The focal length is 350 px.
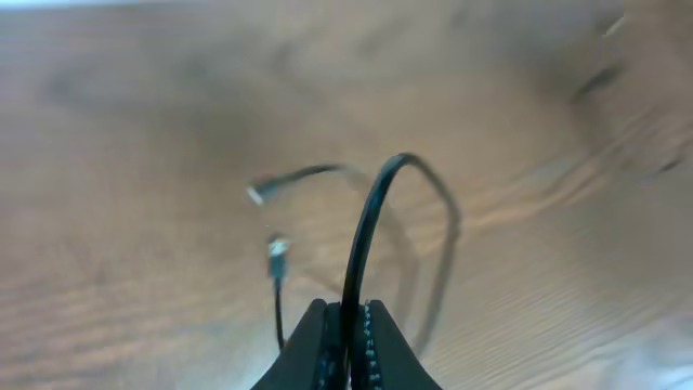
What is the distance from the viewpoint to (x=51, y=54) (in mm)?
323

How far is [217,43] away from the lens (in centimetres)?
36.9

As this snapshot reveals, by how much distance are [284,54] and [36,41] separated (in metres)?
0.228

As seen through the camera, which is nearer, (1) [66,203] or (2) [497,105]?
(1) [66,203]

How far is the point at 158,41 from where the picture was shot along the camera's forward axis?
353mm

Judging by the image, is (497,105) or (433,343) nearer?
(433,343)

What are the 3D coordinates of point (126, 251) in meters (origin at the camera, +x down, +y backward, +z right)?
(0.048, -0.298, -0.190)

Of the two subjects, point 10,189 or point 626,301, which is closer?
point 10,189

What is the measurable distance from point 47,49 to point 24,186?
0.133 meters

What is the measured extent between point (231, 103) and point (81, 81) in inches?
5.27

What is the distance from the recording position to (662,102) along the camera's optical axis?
534mm

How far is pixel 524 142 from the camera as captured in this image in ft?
1.453

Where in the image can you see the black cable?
(371, 211)

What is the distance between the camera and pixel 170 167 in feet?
1.066

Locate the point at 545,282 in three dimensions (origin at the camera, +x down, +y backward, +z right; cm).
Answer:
(9.9, -39.8, 22.3)

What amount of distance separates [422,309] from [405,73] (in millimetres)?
270

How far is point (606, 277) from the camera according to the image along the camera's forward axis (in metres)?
0.422

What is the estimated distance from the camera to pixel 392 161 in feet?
1.265
